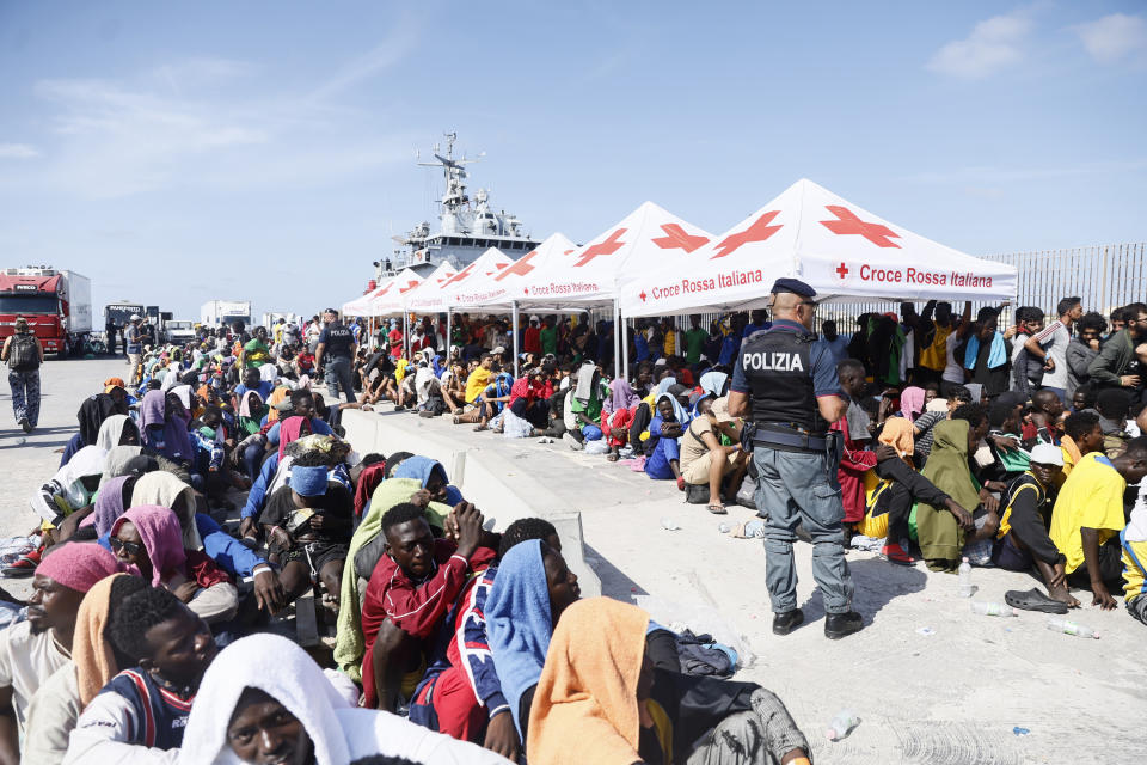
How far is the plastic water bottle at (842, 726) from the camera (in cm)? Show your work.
Edge pixels: (853, 713), (829, 740)
Real size: about 15.5 cm
Size in pixels = sqrt((853 - 829)^2 + (740 - 713)^2) = 36 px
Focal length: about 680 px
Distance from the camera = focal length * real size / size in pixels = 680 * 15.5 / 36 = 292.8 cm
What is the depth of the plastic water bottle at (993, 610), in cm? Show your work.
Edge pixels: (971, 607), (1015, 611)
Real size: about 25.5 cm
Size in pixels = sqrt((1015 - 971)^2 + (611 - 607)^2) = 44 px
Distance from the camera = focal length * real size / size in pixels = 680 * 25.5 / 44 = 394.1 cm
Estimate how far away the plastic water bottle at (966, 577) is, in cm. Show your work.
Edge pixels: (963, 557), (969, 597)
Real size: about 26.5 cm
Size in pixels = sqrt((969 - 963)^2 + (597 - 557)^2) = 40 px
Distance from the camera = focal length * real size / size in pixels = 680 * 26.5 / 40 = 450.5 cm
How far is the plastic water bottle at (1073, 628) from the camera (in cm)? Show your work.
Edge pixels: (1048, 622), (1099, 637)
Real size: about 29.0 cm
Size in pixels = sqrt((1099 - 1048)^2 + (637 - 622)^2) = 53 px
Distance from the camera = focal length * real size / size in pixels = 680 * 29.0 / 53 = 372.1 cm
